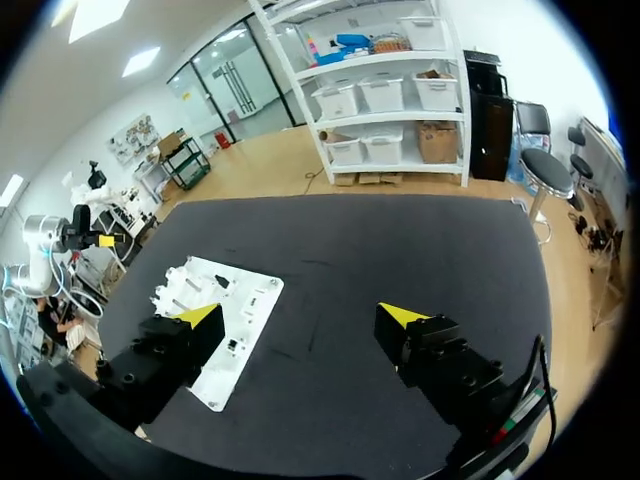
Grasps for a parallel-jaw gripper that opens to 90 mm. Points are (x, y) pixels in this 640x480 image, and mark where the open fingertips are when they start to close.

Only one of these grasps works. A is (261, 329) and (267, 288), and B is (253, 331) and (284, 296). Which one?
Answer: A

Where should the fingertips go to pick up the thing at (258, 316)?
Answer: [[246, 323], [278, 290]]

